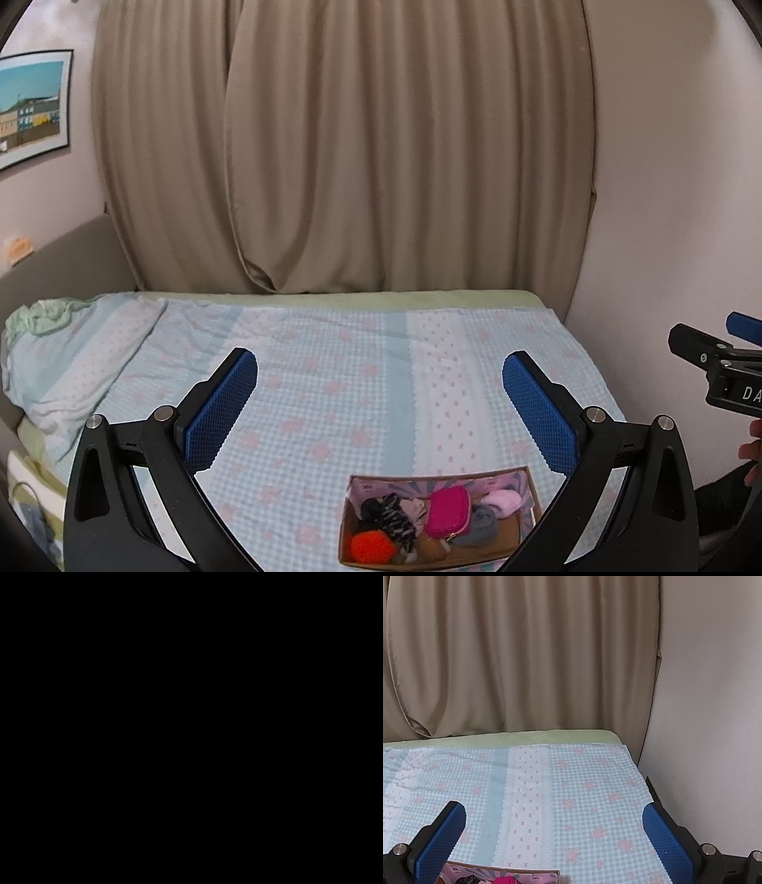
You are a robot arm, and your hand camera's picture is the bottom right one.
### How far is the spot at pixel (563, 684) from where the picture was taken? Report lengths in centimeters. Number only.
106.0

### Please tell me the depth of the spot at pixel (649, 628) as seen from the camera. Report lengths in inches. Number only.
38.0

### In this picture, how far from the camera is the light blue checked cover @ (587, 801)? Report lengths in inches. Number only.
27.4

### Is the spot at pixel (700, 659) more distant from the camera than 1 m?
no

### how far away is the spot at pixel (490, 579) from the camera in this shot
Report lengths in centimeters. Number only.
71.2

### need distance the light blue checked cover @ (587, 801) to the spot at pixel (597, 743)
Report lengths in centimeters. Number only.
35.4

